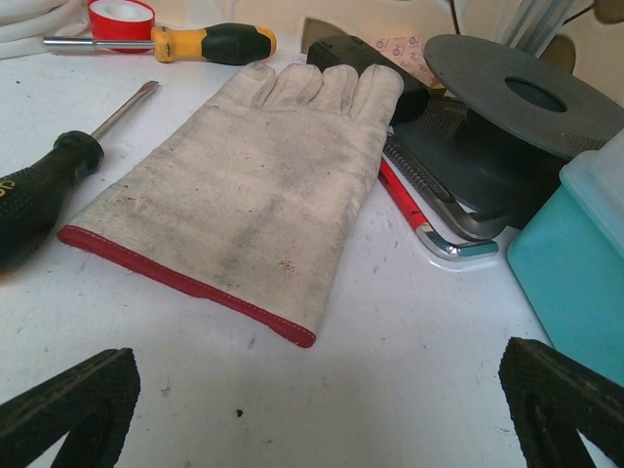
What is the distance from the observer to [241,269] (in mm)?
183

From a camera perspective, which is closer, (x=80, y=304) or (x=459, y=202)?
(x=80, y=304)

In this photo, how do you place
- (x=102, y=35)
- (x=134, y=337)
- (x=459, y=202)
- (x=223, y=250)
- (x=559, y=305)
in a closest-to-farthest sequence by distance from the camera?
(x=134, y=337) < (x=223, y=250) < (x=559, y=305) < (x=459, y=202) < (x=102, y=35)

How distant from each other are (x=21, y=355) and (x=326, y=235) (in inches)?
5.56

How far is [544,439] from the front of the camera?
3.18 inches

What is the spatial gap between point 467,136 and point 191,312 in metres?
0.27

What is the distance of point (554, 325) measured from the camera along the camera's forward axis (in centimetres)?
21.6

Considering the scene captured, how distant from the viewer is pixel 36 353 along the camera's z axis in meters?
0.15

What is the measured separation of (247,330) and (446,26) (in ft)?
1.36

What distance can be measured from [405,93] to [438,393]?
0.24 meters

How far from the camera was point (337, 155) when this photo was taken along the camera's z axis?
0.808 ft

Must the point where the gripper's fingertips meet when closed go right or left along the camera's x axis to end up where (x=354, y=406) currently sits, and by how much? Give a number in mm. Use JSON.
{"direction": "right", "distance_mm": 19}

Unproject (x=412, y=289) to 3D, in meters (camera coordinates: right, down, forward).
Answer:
(0.061, 0.033, 0.221)

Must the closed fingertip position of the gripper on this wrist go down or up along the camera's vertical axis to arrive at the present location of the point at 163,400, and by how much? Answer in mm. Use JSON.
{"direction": "down", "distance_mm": 33}

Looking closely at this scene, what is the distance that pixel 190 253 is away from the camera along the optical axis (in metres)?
0.18

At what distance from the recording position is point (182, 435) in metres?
0.14

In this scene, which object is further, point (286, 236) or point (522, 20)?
point (522, 20)

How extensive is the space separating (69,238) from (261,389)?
0.11 m

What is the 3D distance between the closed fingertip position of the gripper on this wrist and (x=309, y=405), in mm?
77

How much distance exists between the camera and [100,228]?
0.18m

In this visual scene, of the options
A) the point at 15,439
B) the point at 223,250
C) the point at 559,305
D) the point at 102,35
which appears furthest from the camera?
the point at 102,35

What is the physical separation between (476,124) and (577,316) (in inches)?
6.89

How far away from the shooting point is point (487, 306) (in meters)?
0.23

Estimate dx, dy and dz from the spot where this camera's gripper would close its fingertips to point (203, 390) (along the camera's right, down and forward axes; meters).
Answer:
(-0.044, 0.031, 0.058)

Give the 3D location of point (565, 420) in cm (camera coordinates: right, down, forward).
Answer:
(5.3, 3.9, 7.7)

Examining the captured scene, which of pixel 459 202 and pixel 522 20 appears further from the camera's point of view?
pixel 522 20

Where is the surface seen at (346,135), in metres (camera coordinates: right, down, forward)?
(0.026, -0.067, 0.262)
